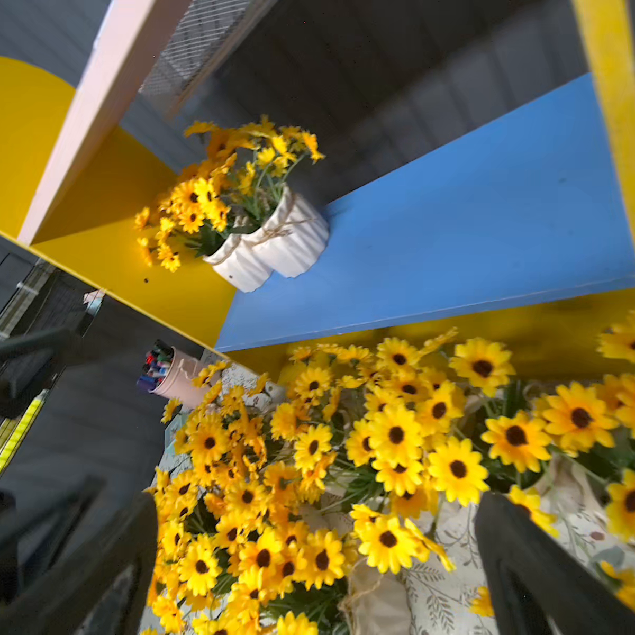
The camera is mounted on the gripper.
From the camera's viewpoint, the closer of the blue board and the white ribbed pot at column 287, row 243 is the blue board.
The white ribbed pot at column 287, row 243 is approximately 7.8 cm in width.
